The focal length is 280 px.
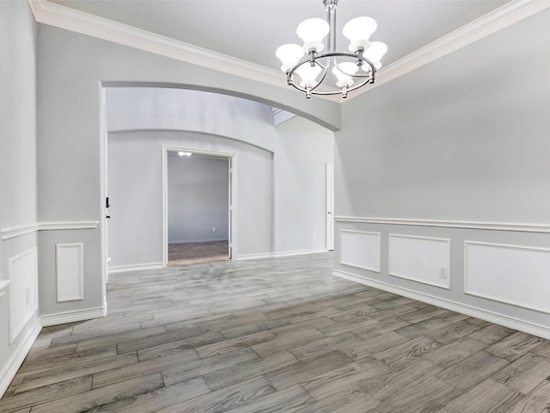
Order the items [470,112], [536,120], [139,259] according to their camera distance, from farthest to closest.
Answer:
[139,259] → [470,112] → [536,120]

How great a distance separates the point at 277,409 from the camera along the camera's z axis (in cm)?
140

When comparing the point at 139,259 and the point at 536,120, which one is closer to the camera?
the point at 536,120

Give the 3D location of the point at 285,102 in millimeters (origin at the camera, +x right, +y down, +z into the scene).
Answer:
(128, -1317, 3523)

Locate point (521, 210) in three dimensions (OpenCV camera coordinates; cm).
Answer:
(205, 4, 231)

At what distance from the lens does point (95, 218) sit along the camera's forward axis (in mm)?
2564

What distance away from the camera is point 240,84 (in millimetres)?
3226

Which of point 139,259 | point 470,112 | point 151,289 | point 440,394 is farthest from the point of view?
point 139,259

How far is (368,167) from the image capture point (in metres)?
3.63

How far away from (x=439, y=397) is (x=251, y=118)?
17.0 ft

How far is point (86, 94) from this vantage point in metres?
2.50

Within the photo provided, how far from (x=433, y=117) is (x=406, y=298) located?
199 centimetres

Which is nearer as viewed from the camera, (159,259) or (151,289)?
(151,289)

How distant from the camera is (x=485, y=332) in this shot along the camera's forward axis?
228 centimetres

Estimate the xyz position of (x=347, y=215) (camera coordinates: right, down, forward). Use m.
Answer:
(1.03, 0.13, 3.97)

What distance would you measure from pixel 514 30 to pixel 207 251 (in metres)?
6.12

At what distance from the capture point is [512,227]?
234 cm

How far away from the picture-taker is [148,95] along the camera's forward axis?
15.4 ft

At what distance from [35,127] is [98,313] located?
1689 millimetres

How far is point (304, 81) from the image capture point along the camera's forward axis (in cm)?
226

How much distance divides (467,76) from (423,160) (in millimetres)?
856

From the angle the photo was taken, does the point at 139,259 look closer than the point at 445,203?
No

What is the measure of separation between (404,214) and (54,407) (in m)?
3.31
